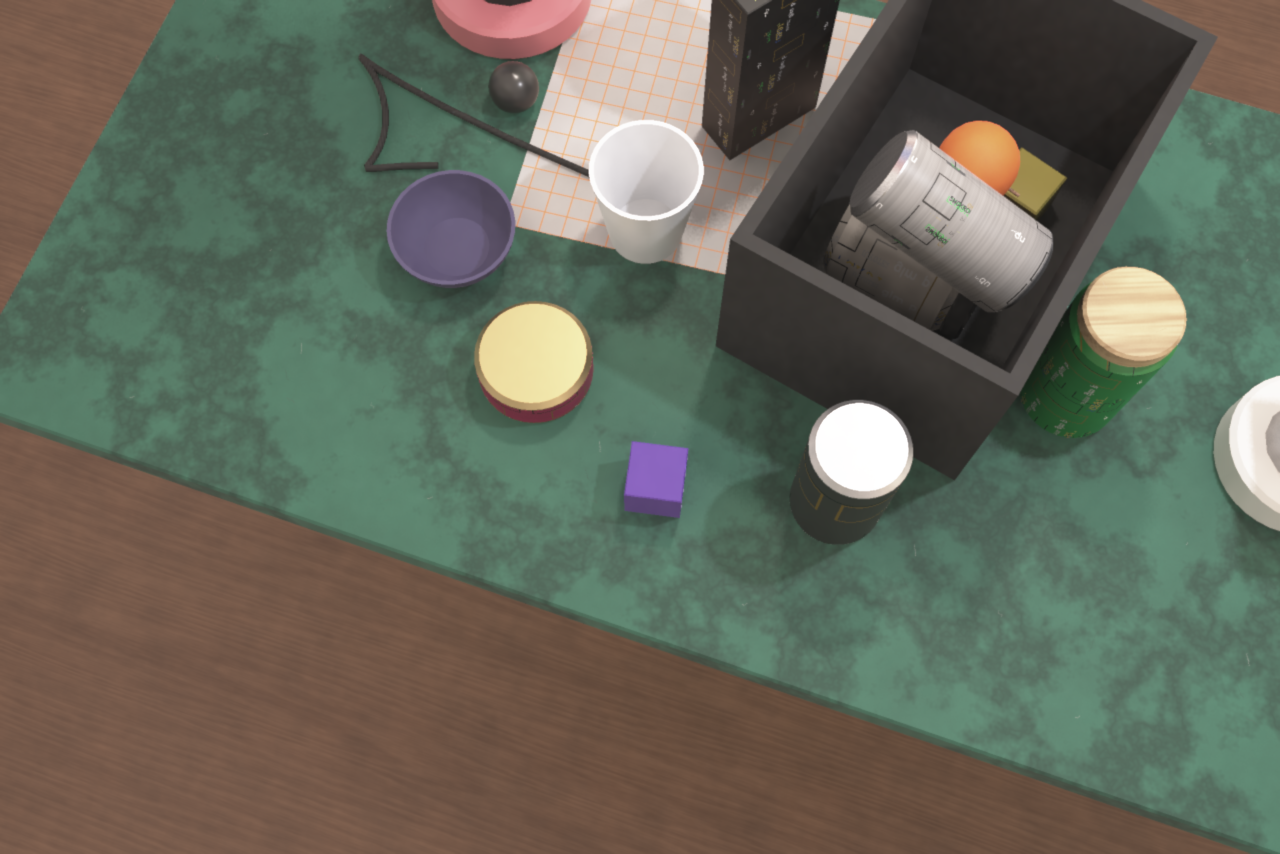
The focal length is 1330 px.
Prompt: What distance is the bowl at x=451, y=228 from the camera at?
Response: Approximately 1020 mm

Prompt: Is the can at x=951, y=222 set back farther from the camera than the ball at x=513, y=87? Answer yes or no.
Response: No

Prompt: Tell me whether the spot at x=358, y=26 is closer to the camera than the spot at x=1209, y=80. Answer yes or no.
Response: Yes

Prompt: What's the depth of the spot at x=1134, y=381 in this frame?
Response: Approximately 858 mm

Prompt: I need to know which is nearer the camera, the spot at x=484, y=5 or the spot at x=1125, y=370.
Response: The spot at x=1125, y=370

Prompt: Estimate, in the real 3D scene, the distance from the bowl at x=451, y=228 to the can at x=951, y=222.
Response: Approximately 388 mm

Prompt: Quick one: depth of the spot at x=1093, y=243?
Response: Approximately 830 mm

